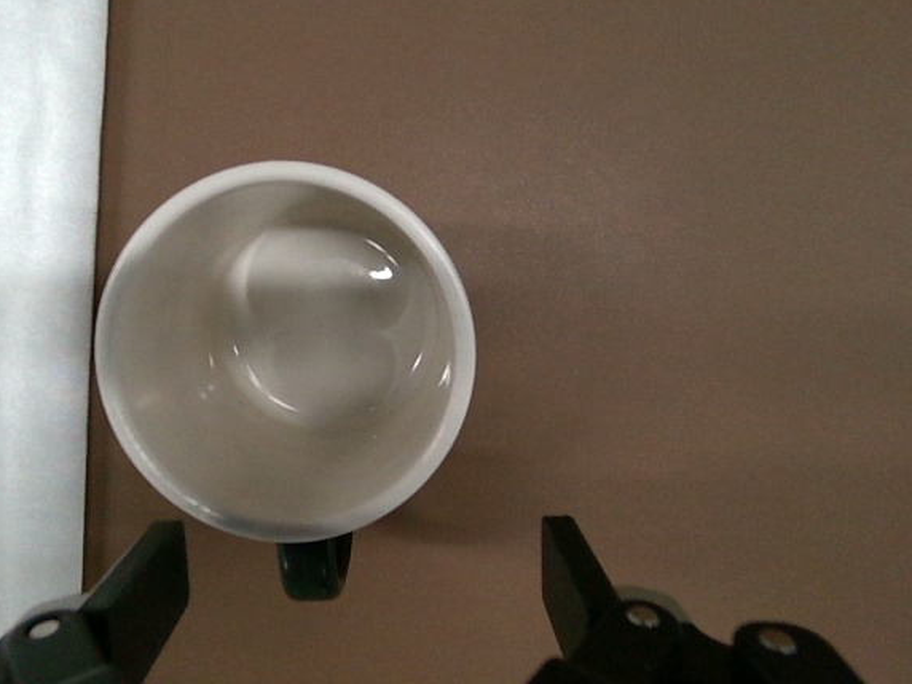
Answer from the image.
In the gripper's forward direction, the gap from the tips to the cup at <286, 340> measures 3 inches.
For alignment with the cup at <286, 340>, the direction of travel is left.
